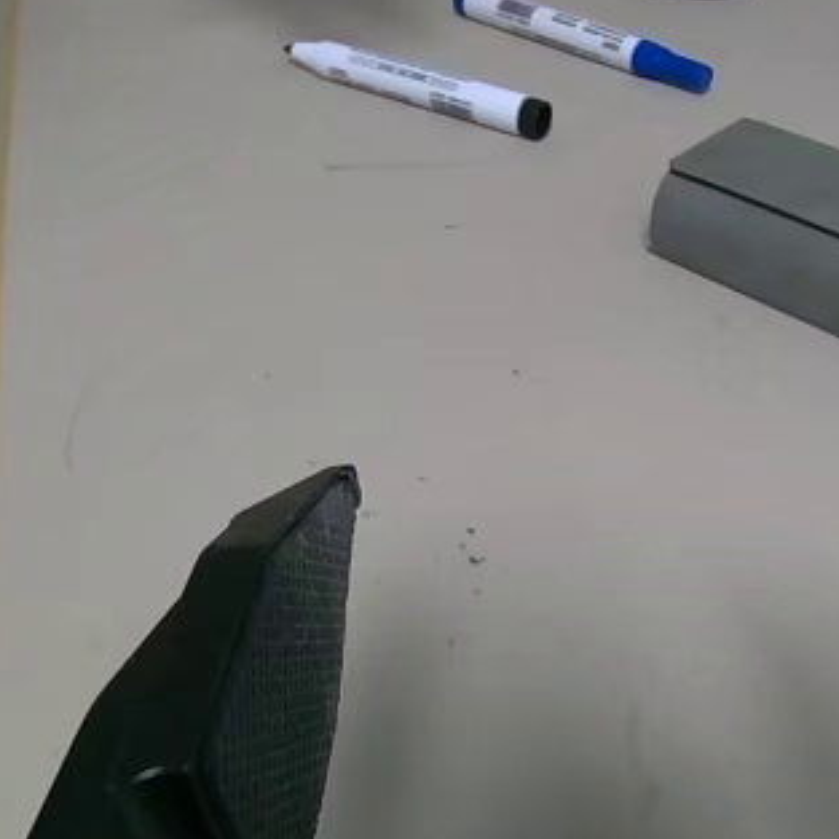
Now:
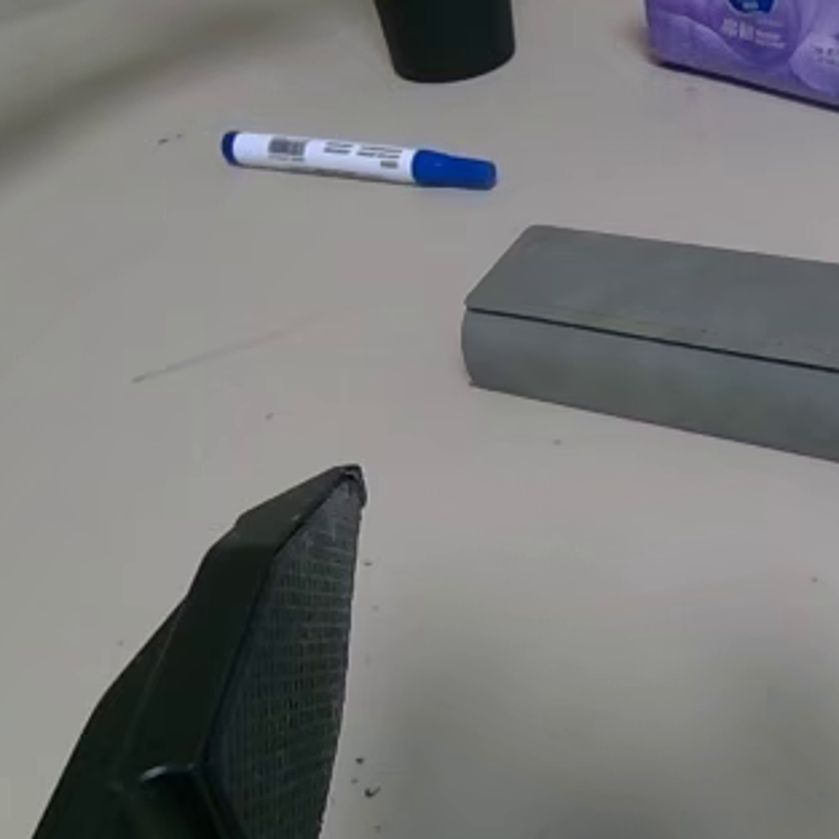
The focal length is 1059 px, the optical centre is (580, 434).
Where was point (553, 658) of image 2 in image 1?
[676, 495]
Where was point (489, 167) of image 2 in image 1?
[706, 71]
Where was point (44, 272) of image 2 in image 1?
[262, 59]
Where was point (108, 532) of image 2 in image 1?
[275, 281]
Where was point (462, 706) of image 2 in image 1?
[578, 511]
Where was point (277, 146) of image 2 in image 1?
[507, 5]
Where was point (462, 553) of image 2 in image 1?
[607, 386]
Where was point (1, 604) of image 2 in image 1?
[163, 314]
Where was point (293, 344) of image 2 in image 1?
[483, 174]
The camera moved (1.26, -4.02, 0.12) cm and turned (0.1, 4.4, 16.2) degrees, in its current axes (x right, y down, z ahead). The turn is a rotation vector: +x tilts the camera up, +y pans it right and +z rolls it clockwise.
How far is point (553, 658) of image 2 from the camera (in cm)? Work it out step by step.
Same point in image 1: (676, 495)
Lens distortion: small
With the camera's turn undone = (676, 495) rotated by (-0.1, -4.4, -16.2) degrees = (609, 479)
Shift in y = 479 - 658 = -179 px
Pixels from centre = 479 - 434 = 45 px
Depth = (focal length * move down - pixels from centre * move ahead) / shift = (1059 * (-4.02) - 45 * 0.12) / (-179) = (-4257.18 - 5.4) / (-179) = -4262.58 / (-179) = 23.8 cm
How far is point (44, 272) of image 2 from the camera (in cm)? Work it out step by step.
Same point in image 1: (262, 59)
Lens distortion: small
With the camera's turn undone = (262, 59) rotated by (-0.1, -4.4, -16.2) degrees = (77, 168)
Shift in y = 168 - 272 = -104 px
Pixels from centre = 168 - 434 = -266 px
Depth = (focal length * move down - pixels from centre * move ahead) / shift = (1059 * (-4.02) - (-266) * 0.12) / (-104) = (-4257.18 - (-31.92)) / (-104) = -4225.26 / (-104) = 40.6 cm
